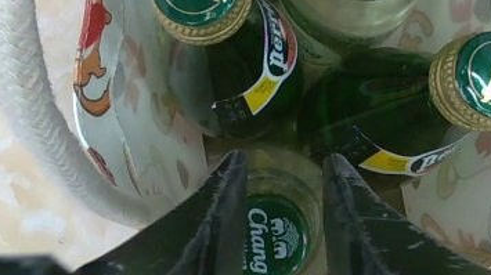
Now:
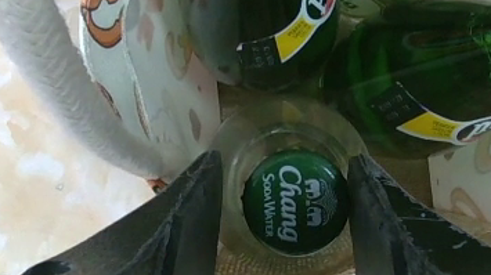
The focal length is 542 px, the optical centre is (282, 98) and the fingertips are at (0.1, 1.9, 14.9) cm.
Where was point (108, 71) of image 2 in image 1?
[99, 136]
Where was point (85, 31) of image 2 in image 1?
[77, 105]
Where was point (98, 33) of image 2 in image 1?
[90, 105]
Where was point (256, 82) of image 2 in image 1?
[234, 132]
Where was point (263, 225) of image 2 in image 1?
[241, 259]
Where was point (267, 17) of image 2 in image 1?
[235, 78]
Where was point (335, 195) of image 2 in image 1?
[296, 230]
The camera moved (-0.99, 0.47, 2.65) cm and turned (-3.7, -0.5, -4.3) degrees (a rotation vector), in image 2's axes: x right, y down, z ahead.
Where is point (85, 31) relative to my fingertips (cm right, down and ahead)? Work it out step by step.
Same point in image 1: (77, 105)
Lens distortion: small
Corrected for the turn = (77, 105) rotated by (3.7, 0.5, 4.3) degrees = (83, 55)
Parallax in y = 55 - 31 = 24 px
Pixels from centre = 55 - 98 = -43 px
Depth = (focal length · move down - pixels from centre · move ahead) / parallax = (542 · 0.47 - (-43) · 2.65) / 24 = (254.74 - (-113.95)) / 24 = 368.69 / 24 = 15.4 cm
Right of the camera = (x - centre x) · depth / focal length = (85 - 282) · 15.4 / 542 = -5.6 cm
Down from the camera = (y - centre y) · depth / focal length = (31 - 98) · 15.4 / 542 = -1.9 cm
From the fingertips = (right, down, depth) - fingertips = (-5.6, -1.9, 15.4) - (0.1, 1.9, 14.9) = (-5.7, -3.8, 0.5) cm
Is that point where the fingertips would close? no
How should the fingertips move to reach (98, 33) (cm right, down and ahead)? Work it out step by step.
Same point in image 1: (90, 105)
Lens distortion: small
Corrected for the turn = (90, 105) rotated by (3.7, 0.5, 4.3) degrees = (96, 56)
Parallax in y = 56 - 33 = 23 px
Pixels from centre = 56 - 98 = -42 px
Depth = (focal length · move down - pixels from centre · move ahead) / parallax = (542 · 0.47 - (-42) · 2.65) / 23 = (254.74 - (-111.3)) / 23 = 366.04 / 23 = 15.9 cm
Right of the camera = (x - centre x) · depth / focal length = (98 - 282) · 15.9 / 542 = -5.4 cm
Down from the camera = (y - centre y) · depth / focal length = (33 - 98) · 15.9 / 542 = -1.9 cm
From the fingertips = (right, down, depth) - fingertips = (-5.4, -1.9, 15.9) - (0.1, 1.9, 14.9) = (-5.5, -3.8, 1.0) cm
Is that point where the fingertips would close? no
